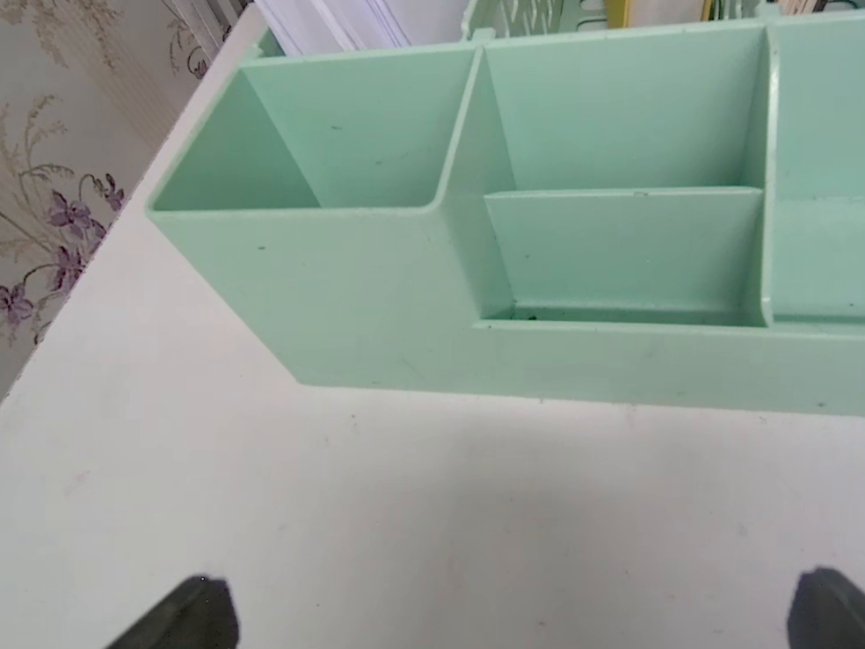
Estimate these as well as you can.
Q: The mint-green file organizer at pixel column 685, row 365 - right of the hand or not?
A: Yep
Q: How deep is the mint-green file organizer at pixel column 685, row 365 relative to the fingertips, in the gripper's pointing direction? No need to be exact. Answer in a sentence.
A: For the fingertips to be even with the mint-green file organizer at pixel column 685, row 365, the arm must advance 8 centimeters.
